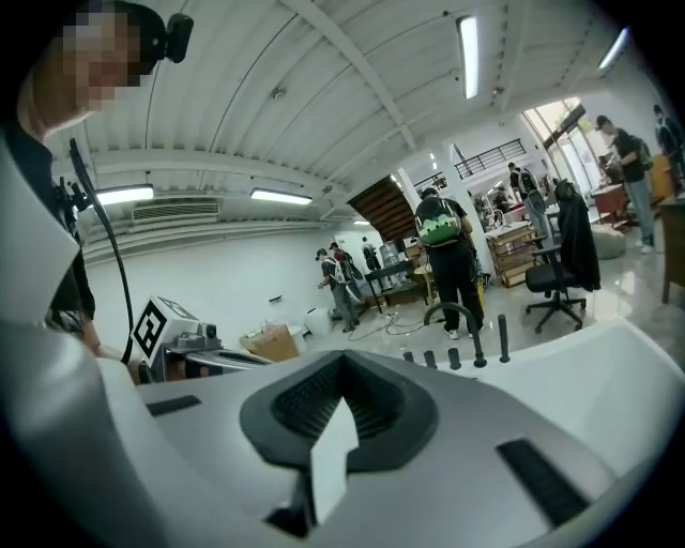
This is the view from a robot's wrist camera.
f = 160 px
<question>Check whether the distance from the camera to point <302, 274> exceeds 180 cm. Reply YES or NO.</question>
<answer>YES</answer>
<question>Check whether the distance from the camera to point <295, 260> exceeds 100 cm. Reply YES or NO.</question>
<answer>YES</answer>
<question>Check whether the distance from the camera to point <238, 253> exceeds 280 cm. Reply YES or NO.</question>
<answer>NO</answer>
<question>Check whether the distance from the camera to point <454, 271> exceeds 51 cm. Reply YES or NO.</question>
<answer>YES</answer>
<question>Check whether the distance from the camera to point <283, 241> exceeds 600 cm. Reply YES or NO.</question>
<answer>NO</answer>
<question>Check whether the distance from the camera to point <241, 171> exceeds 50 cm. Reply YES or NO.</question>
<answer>YES</answer>
